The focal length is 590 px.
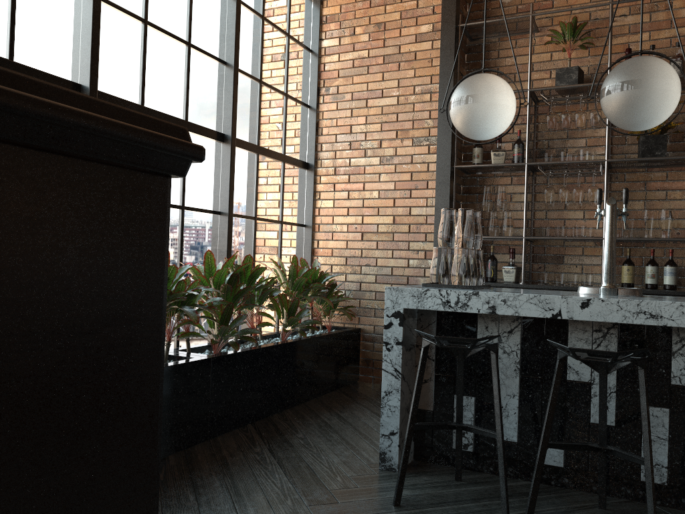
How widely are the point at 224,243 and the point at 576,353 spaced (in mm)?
2590

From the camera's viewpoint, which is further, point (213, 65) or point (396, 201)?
point (396, 201)

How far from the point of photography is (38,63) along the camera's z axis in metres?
2.93

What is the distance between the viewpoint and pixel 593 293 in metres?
2.85

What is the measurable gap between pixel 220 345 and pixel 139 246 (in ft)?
9.62

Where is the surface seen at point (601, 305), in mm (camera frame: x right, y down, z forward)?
(1089, 204, 2499)

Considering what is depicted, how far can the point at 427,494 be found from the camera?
262 cm

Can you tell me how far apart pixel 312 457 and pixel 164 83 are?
2.42m

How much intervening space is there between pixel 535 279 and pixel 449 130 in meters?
1.40

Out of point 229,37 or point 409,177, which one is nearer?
point 229,37

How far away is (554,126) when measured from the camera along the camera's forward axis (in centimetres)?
453

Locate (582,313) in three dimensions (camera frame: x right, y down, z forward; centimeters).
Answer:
(102, 24, 253)

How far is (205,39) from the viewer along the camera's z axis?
13.3 feet

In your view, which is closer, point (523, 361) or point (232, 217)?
point (523, 361)

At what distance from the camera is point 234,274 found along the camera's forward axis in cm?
360

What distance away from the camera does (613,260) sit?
2797 millimetres

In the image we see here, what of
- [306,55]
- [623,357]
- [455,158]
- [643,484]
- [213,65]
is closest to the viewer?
[623,357]

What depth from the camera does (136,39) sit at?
3496 mm

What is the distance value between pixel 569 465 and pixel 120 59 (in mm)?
3187

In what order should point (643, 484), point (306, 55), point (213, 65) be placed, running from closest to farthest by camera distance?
point (643, 484) → point (213, 65) → point (306, 55)

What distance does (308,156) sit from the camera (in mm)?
5346

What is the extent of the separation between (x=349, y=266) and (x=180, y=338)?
6.95 feet

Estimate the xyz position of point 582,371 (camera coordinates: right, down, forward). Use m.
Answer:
(1.10, 0.52, 2.71)
